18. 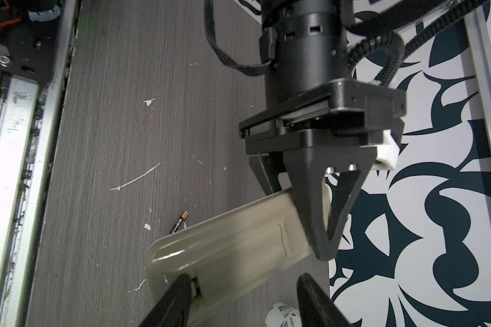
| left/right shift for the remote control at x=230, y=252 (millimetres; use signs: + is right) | -7 |
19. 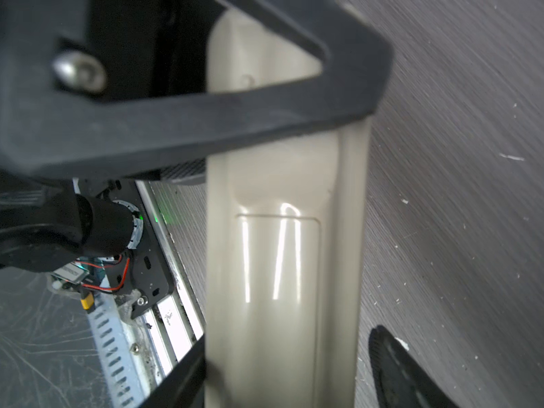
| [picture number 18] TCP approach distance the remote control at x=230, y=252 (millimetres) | 14 |
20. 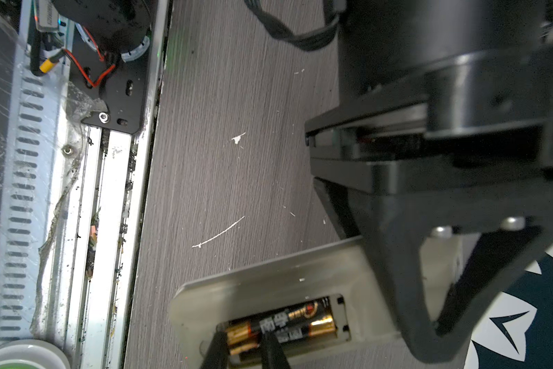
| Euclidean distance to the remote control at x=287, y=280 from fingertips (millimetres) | 30 |
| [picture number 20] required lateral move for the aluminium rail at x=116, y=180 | left |
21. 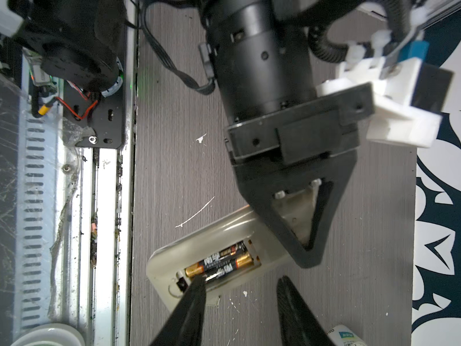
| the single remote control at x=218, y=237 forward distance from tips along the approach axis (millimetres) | 38 |
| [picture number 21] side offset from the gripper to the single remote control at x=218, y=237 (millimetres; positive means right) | -15 |
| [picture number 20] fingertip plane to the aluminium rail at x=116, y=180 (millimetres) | 194 |
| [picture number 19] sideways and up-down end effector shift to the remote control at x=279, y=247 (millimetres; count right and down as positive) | -4, -52 |
